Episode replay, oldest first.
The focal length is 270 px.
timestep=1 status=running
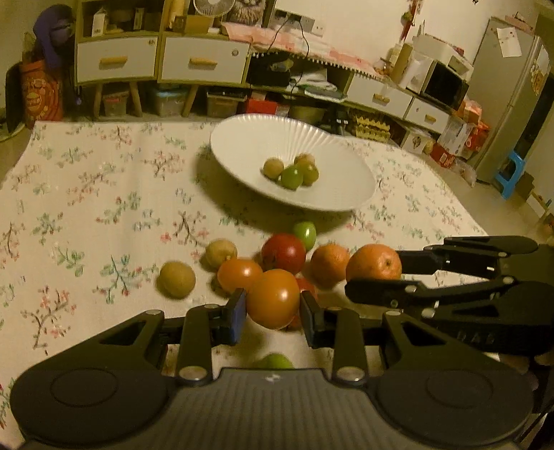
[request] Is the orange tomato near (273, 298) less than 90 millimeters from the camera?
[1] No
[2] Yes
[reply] [1]
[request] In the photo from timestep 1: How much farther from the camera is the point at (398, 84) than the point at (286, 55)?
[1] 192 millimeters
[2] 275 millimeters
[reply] [2]
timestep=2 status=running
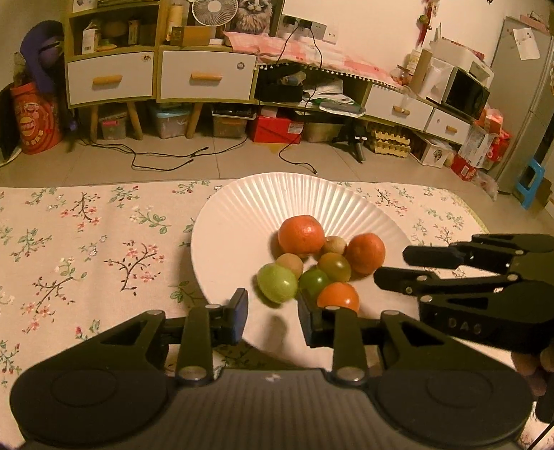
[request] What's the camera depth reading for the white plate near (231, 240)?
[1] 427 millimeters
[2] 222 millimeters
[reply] [2]
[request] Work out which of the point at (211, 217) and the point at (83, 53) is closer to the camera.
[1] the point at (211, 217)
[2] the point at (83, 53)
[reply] [1]
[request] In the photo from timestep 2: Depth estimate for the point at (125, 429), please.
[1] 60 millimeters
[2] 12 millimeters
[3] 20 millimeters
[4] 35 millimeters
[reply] [4]
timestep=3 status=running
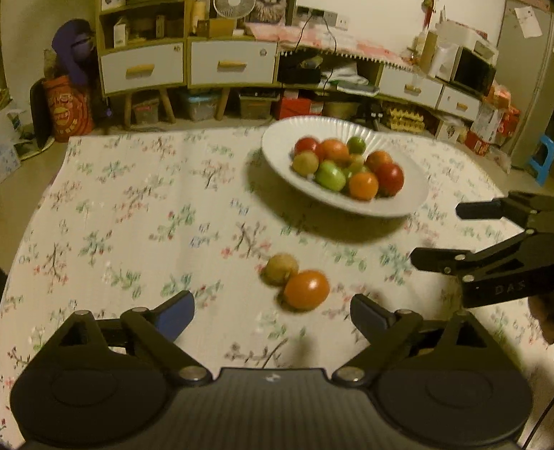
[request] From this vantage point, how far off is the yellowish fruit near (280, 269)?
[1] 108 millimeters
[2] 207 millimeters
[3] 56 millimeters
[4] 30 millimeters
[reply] [2]
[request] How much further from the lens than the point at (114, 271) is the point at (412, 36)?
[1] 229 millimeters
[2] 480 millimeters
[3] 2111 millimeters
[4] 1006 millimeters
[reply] [4]
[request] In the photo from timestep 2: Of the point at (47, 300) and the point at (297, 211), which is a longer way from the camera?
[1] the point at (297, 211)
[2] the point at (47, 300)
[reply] [1]
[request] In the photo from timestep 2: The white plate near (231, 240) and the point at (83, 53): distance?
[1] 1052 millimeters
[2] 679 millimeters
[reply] [1]
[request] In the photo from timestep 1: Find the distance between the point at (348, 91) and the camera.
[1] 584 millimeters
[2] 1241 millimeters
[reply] [2]
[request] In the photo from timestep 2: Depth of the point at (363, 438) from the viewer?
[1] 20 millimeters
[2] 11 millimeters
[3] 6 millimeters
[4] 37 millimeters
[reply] [4]
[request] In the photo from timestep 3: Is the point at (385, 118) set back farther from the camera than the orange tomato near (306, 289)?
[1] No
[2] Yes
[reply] [2]
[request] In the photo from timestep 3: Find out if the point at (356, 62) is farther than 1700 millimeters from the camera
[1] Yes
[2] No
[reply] [2]
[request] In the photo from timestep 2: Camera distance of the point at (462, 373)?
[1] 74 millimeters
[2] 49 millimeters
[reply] [2]
